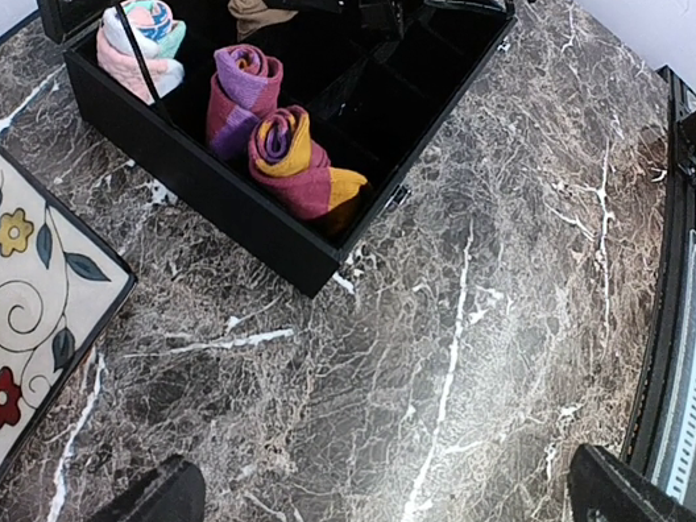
Across and up/down, how far is the black box at x=376, y=95 from where the TCP is pointing? [cm] Just the number. Use signs: + is right and down.
-0.6, -5.1
depth of the black box at x=376, y=95
[cm] Just the number.
36.5
